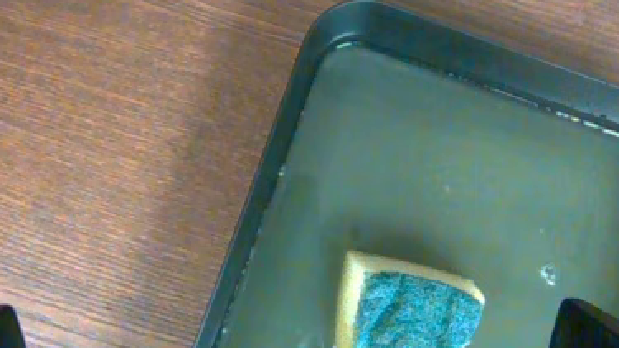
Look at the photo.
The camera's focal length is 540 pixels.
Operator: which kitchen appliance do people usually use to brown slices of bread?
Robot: A toaster
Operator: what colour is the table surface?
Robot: The table is brown.
Operator: In the actual world, the single sponge at (398, 342) is how far from the wet green tray at (307, 109)?
Robot: 0.105 metres
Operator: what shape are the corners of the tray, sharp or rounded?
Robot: The tray's visible corner is rounded.
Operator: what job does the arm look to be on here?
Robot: It looks like it's cleaning or wiping out a tray.
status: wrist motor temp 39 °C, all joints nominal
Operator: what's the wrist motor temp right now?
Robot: The wrist motor is at 39 °C.
